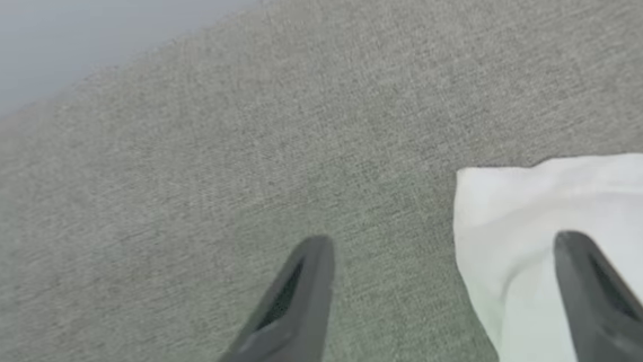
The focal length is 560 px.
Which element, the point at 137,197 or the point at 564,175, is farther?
the point at 137,197

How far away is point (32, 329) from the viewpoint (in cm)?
21.2

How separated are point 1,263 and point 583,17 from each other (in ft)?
0.741

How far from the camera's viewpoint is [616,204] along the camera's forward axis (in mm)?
156

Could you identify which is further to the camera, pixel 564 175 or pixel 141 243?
pixel 141 243

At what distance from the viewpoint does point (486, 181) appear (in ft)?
0.564

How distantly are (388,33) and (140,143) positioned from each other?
100 millimetres

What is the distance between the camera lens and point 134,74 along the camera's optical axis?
23.8 centimetres

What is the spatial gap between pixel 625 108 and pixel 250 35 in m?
0.143

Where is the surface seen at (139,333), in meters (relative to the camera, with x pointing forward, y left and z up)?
(0.198, 0.057, -0.049)

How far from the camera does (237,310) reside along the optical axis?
18.9 cm

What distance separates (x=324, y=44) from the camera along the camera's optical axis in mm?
213

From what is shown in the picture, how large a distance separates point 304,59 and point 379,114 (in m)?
0.039

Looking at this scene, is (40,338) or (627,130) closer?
(627,130)

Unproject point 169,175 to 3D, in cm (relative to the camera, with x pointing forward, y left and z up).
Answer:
(21.5, 5.3, 0.3)

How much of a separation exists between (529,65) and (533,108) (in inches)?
0.66

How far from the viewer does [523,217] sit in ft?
0.536

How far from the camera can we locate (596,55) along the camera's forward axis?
0.176 metres

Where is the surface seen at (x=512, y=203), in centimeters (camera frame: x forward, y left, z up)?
(16.6, -5.9, -0.7)

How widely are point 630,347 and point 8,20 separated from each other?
1.189 ft

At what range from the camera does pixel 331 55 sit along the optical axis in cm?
21.0
